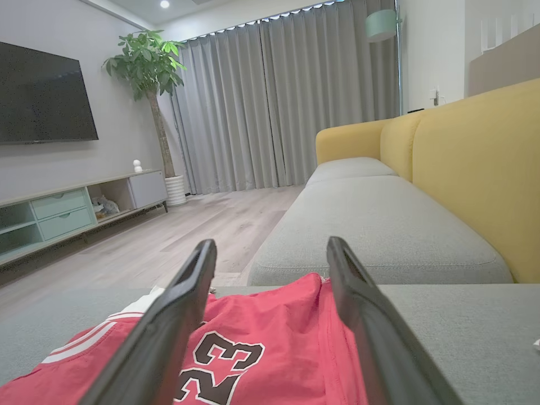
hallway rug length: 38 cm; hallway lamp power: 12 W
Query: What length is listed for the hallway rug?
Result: The hallway rug is listed as 38 cm long.
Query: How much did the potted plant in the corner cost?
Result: Can't tell from the photo.
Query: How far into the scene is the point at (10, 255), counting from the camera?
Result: Roughly 5.5 ft
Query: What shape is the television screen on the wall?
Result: The television screen is rectangular.
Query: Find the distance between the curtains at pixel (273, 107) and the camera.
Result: Roughly 12.1 ft
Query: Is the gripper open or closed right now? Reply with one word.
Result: Open
